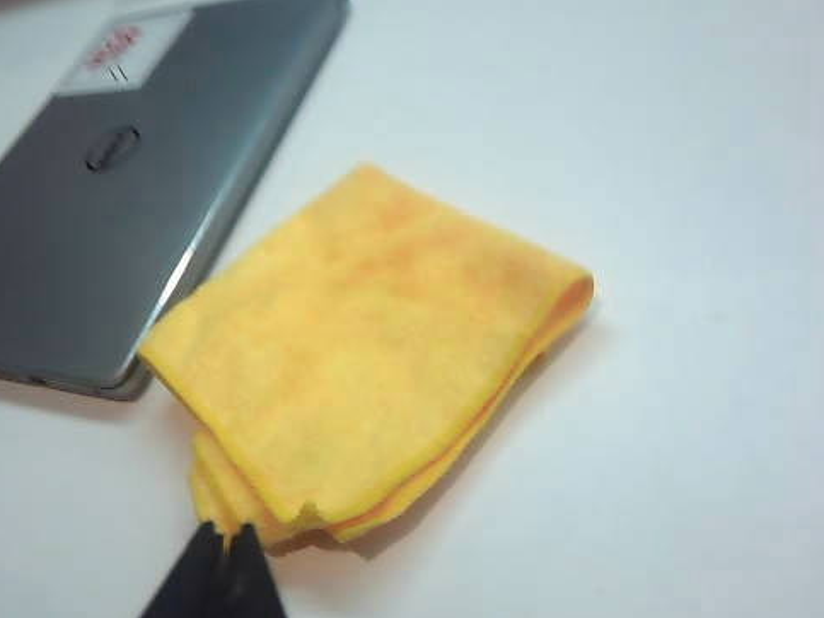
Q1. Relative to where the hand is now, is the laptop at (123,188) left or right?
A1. Left

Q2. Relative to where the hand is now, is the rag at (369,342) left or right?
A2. Right

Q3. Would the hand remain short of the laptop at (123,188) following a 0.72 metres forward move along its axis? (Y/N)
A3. N

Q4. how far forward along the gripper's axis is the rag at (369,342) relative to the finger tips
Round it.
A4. 8 inches

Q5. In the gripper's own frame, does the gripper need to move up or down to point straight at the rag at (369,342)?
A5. Down

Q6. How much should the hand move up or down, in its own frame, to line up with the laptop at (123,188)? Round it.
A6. 5 inches down

